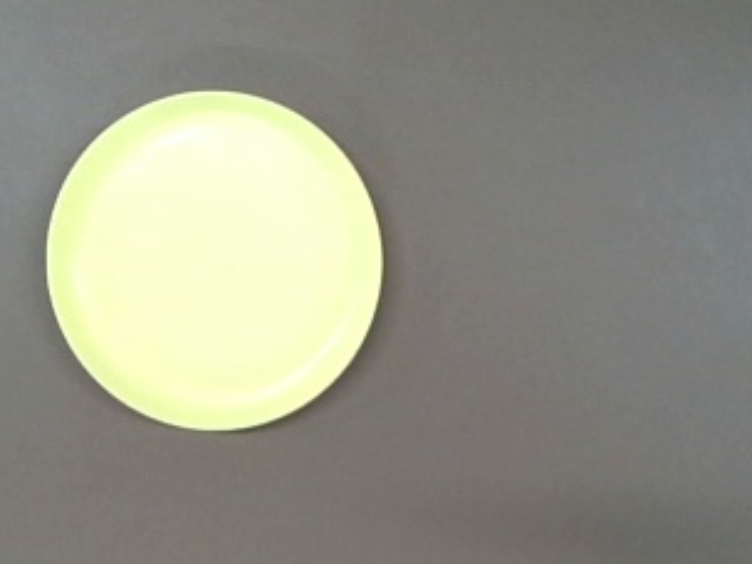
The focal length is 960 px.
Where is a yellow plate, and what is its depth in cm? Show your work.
Position in the image: (216, 253)
Opposite edges: (215, 92), (215, 429)
Apparent span = 429 - 92 = 337 px
Real span ~ 18.4 cm
Depth = focal length * real span / apparent span = 960 * 18.4 / 337 = 52.4 cm
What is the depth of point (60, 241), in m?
0.53
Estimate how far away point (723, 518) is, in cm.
54.9
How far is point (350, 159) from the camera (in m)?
0.53
